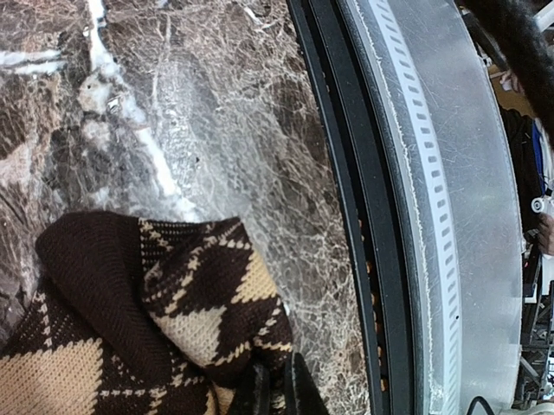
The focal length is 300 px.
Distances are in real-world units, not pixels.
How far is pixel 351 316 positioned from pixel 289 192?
6.7cm

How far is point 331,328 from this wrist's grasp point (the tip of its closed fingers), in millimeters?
40

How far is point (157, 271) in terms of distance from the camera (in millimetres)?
72

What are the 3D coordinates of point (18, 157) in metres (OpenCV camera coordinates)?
(-0.074, -0.015, 0.065)

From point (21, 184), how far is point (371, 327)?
0.161m

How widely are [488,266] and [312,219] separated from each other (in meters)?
0.268

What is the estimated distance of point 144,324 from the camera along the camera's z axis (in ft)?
0.229

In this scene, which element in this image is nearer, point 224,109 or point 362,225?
point 224,109

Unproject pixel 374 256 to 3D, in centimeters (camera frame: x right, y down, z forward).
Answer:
(5.4, 2.5, 14.7)

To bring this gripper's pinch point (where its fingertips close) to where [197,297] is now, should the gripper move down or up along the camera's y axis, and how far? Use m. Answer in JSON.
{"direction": "up", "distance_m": 0.032}

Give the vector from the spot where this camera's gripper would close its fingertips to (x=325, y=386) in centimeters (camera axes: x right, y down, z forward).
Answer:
(2.3, 2.8, 2.6)

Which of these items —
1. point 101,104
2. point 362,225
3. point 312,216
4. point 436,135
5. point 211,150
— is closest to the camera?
point 101,104

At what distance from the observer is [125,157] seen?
0.084 meters

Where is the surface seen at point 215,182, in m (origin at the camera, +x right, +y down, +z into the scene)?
(-0.019, -0.009, 0.102)

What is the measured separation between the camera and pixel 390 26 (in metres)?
0.194

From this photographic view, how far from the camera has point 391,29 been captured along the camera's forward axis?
193 mm

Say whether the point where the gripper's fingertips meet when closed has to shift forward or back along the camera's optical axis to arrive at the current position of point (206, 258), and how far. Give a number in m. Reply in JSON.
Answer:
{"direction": "back", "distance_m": 0.019}

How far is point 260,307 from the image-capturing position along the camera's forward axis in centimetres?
8.4

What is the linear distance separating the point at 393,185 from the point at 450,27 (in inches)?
14.19

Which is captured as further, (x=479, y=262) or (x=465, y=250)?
(x=479, y=262)

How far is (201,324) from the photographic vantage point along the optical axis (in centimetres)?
7.2

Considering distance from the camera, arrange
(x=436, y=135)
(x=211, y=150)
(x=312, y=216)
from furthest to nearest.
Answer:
(x=436, y=135) → (x=312, y=216) → (x=211, y=150)

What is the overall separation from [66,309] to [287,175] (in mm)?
93

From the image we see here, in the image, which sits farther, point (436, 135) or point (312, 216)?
point (436, 135)

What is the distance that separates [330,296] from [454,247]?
0.142 metres

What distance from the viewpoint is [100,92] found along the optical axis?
0.265 feet

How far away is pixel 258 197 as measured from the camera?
11.1cm
